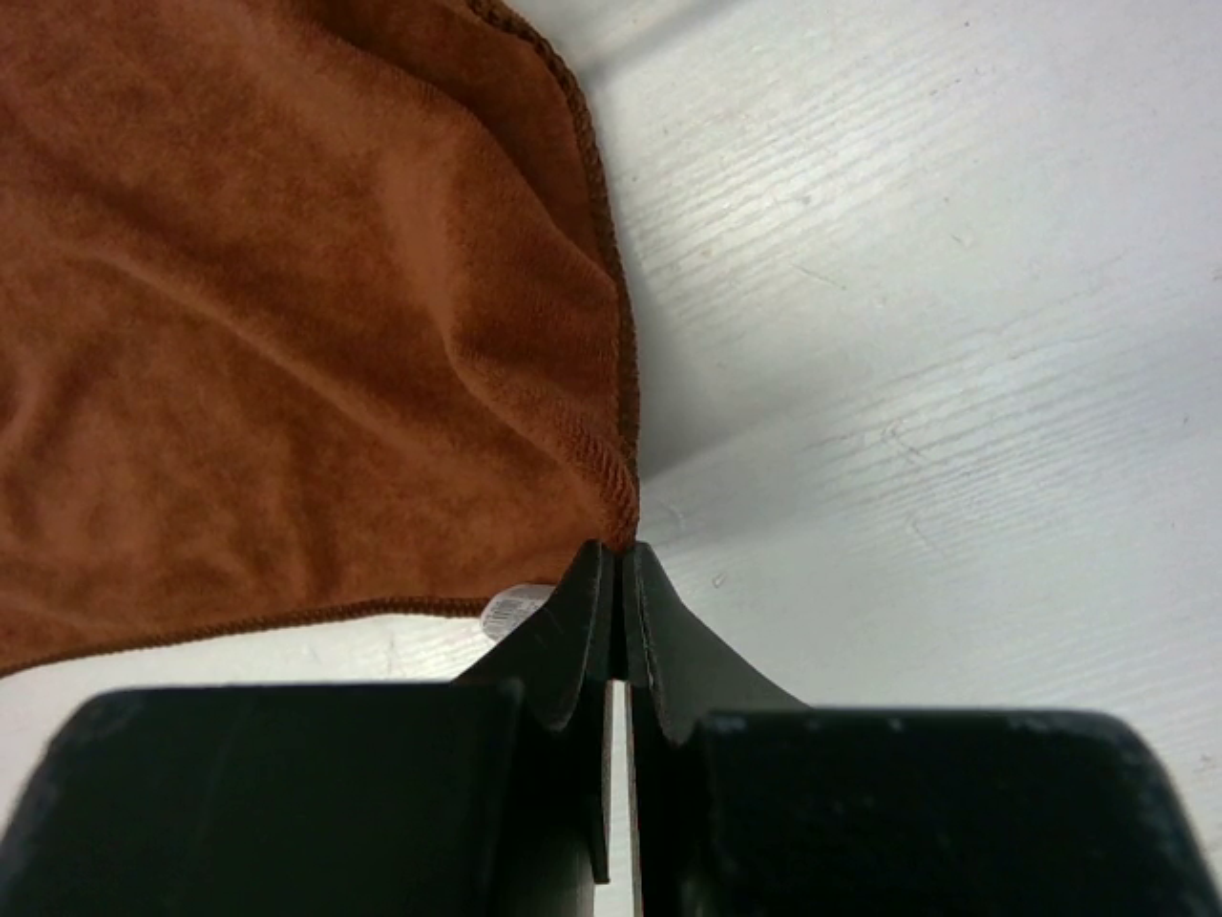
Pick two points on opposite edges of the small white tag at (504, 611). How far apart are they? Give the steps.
Real span: about 1.9 cm
Edge pixels: (484, 630), (536, 585)
Span in the image = sqrt((536 - 484)^2 + (630 - 585)^2) = 69 px
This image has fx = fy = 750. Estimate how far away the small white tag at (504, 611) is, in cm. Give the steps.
Depth = focal length * real span / span in the image = 750 * 1.9 / 69 = 20.7 cm
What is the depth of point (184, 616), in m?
0.257
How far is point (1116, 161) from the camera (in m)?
0.172
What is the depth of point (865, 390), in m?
0.195
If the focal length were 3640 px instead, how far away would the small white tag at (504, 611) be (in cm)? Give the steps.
Depth = focal length * real span / span in the image = 3640 * 1.9 / 69 = 100.2 cm
